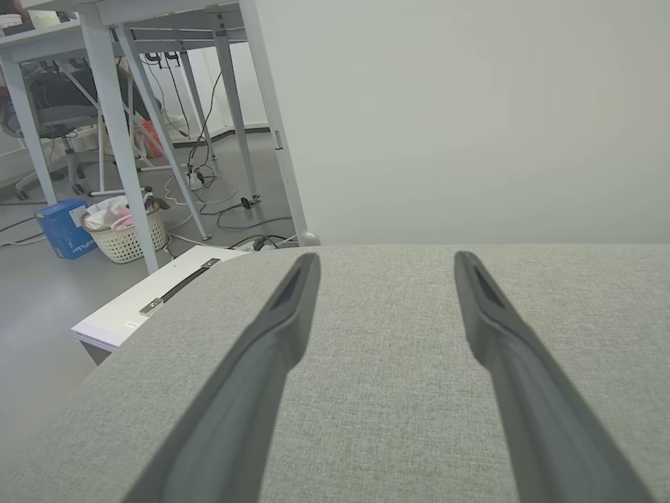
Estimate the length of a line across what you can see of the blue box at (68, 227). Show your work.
True size: about 21.2 cm
Endpoints: (57, 203), (81, 255)
Size in pixels = sqrt((81 - 57)^2 + (255 - 203)^2) = 57 px
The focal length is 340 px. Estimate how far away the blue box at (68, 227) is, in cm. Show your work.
Depth = focal length * true size / size in pixels = 340 * 21.2 / 57 = 126.5 cm
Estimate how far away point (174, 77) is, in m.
2.385
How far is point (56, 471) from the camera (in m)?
0.213
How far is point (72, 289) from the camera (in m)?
1.129
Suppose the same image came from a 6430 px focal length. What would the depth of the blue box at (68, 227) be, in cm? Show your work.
Depth = focal length * true size / size in pixels = 6430 * 21.2 / 57 = 2391.5 cm
